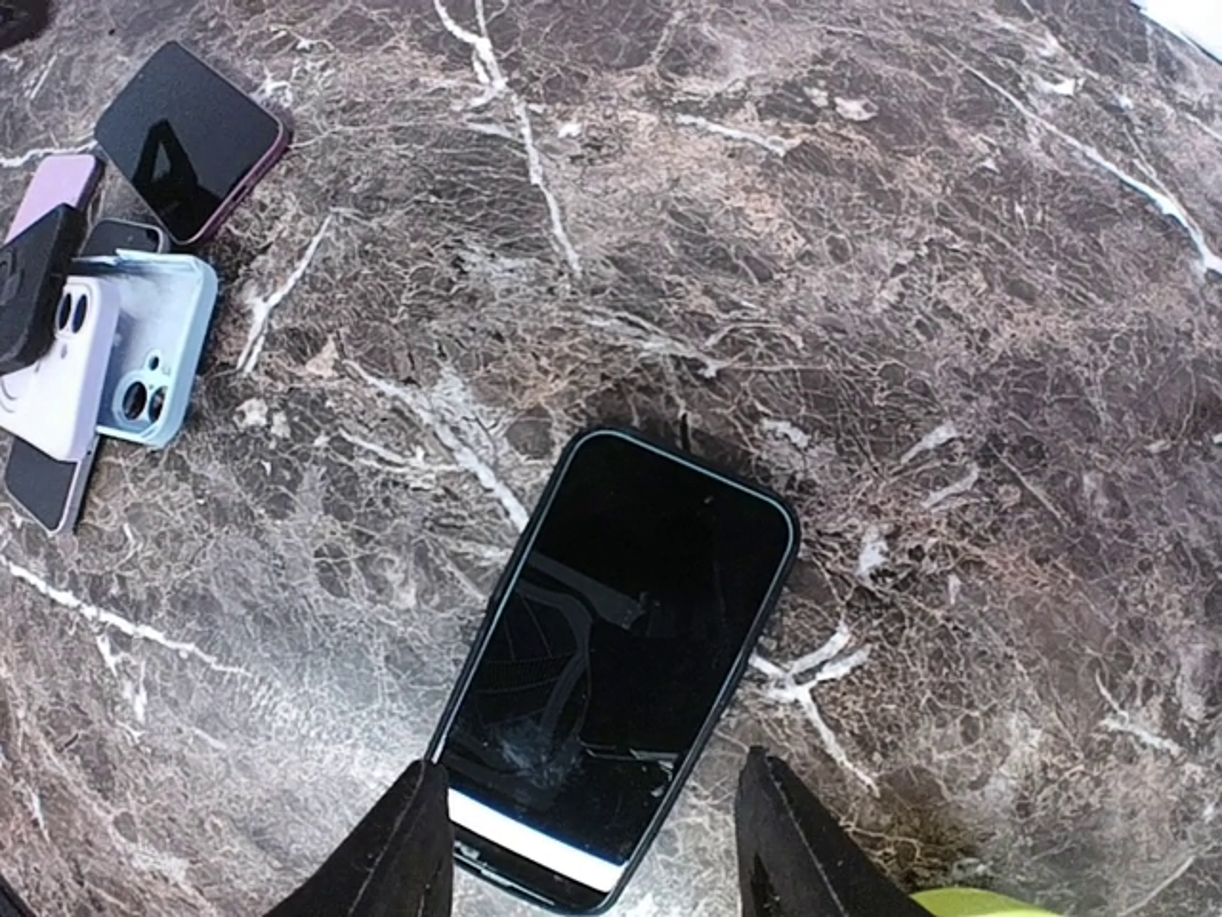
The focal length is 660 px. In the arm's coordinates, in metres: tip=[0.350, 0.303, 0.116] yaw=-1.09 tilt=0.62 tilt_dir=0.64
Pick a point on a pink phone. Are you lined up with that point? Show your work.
Pink phone: pixel (65, 180)
Going straight down, the gripper lands at: (632, 688)
Offset right in the image: about -0.308 m
Offset up in the image: about 0.234 m
Image right, in the arm's axes = (cos(yaw), sin(yaw)) = (cos(-1.09), sin(-1.09)) = (0.462, -0.887)
Image up, in the arm's axes = (-sin(yaw), cos(yaw)) = (0.887, 0.462)
Move = offset right * image right + offset up * image up = -0.308 * (0.462, -0.887) + 0.234 * (0.887, 0.462) = (0.065, 0.381) m
Goal = tip + move = (0.350, 0.303) + (0.065, 0.381) = (0.415, 0.684) m
Distance to move = sqrt(0.065^2 + 0.381^2) = 0.387 m
Lined up (within 0.02 m)? 0.387 >= 0.02, so no
